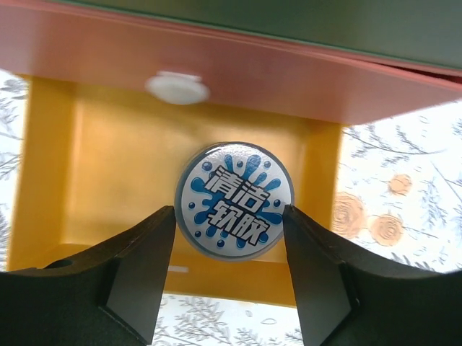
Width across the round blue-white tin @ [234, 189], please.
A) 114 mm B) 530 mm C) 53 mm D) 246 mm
C
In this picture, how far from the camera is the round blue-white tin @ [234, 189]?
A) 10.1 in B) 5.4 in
B
